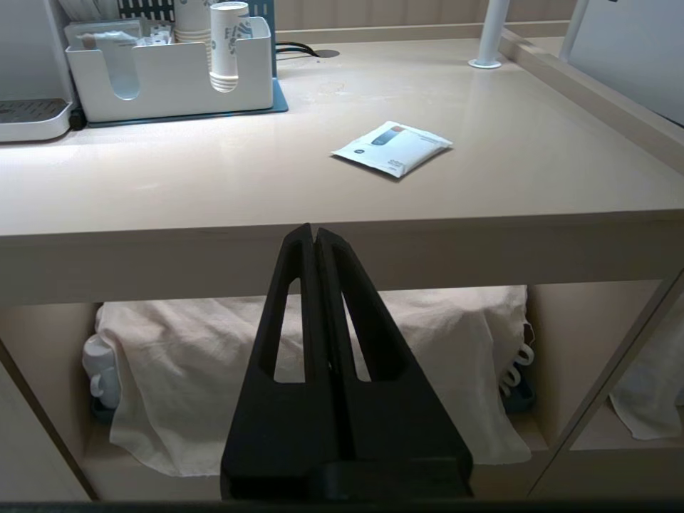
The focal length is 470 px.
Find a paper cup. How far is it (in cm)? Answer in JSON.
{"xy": [231, 23], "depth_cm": 62.8}
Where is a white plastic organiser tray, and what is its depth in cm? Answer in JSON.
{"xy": [177, 93], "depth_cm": 66.4}
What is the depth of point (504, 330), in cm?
75.3
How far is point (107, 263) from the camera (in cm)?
48.7
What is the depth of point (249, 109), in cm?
69.1
